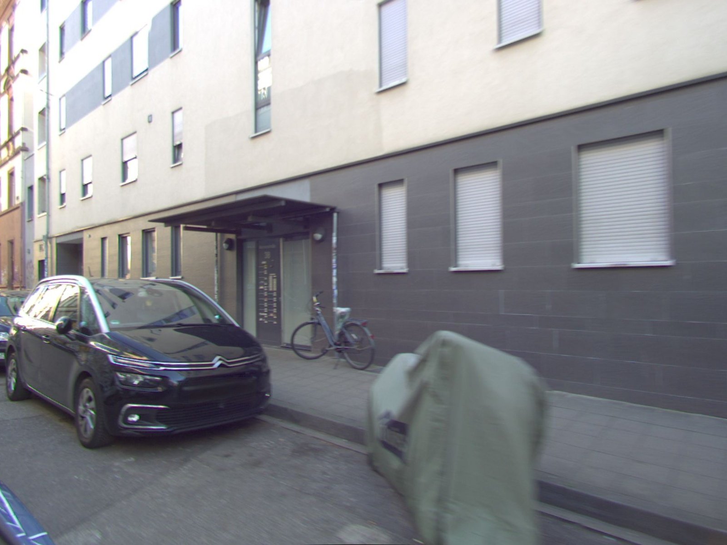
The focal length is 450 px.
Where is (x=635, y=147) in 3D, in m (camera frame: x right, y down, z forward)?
(2.98, -1.33, 4.97)

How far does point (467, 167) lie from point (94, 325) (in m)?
4.86

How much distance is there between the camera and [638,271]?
488 centimetres

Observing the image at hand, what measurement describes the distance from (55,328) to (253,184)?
5.40 metres

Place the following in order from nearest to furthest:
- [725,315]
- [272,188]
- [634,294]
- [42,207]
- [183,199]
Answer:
1. [725,315]
2. [634,294]
3. [272,188]
4. [183,199]
5. [42,207]

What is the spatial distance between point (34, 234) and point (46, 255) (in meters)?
2.37

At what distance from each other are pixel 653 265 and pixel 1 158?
30.7 m

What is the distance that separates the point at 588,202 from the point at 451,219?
1748 mm

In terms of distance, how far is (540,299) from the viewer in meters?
5.51

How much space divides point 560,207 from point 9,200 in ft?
90.2

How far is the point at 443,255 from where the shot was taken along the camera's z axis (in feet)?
21.1

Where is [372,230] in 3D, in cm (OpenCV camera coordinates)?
(15, -66, 725)

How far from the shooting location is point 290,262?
886 centimetres

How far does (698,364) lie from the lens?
4532mm

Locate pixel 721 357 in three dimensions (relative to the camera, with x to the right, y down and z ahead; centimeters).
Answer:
(348, 80, 442)

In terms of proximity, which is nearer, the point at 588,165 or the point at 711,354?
the point at 711,354

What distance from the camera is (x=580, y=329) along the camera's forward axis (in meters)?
5.25

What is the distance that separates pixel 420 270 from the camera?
21.9ft

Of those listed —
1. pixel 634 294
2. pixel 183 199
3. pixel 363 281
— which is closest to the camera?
pixel 634 294

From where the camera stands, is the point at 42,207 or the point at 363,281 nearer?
the point at 363,281

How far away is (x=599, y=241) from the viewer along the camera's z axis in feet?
17.1

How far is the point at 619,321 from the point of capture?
4.99 meters

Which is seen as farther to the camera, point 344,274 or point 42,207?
point 42,207
